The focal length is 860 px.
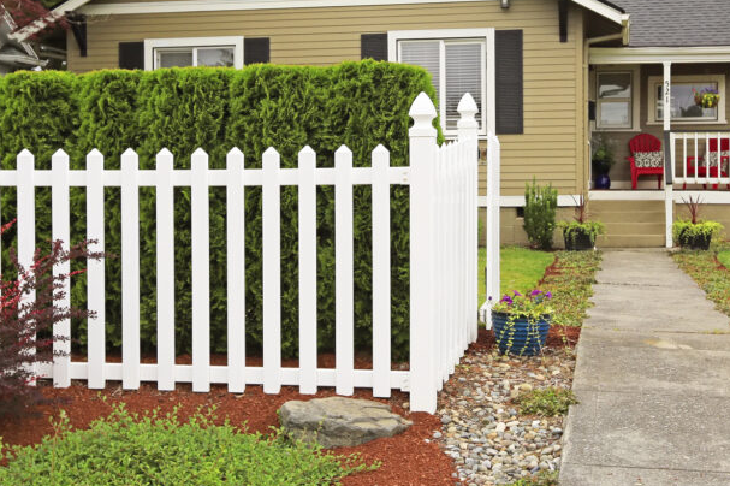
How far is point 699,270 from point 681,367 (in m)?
4.95

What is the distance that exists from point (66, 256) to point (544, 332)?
9.21 ft

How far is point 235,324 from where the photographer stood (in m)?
4.40

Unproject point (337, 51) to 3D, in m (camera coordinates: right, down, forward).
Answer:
(-0.42, -2.92, 12.97)

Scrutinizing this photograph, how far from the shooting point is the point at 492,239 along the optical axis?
6185 mm

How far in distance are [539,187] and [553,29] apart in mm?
2320

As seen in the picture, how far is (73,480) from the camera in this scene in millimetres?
3249

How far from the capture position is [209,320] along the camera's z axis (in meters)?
4.67

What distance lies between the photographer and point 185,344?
508cm

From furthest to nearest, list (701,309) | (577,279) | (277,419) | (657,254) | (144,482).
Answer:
1. (657,254)
2. (577,279)
3. (701,309)
4. (277,419)
5. (144,482)

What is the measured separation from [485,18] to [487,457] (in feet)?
31.7

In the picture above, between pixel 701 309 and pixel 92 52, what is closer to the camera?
pixel 701 309

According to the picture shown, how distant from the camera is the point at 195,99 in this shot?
4729 millimetres

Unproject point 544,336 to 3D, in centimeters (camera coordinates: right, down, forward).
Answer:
(112, 58, 533)

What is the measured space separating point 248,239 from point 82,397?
3.76 ft

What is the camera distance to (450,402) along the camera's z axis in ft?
14.5

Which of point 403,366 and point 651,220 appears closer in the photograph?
point 403,366

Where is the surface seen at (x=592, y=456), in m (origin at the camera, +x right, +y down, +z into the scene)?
(0.96, 0.90, 3.61)

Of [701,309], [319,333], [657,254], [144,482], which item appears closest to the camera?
[144,482]

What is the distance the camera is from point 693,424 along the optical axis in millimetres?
3947

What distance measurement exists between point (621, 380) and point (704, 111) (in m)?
12.1

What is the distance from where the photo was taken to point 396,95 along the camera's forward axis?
4.52 metres
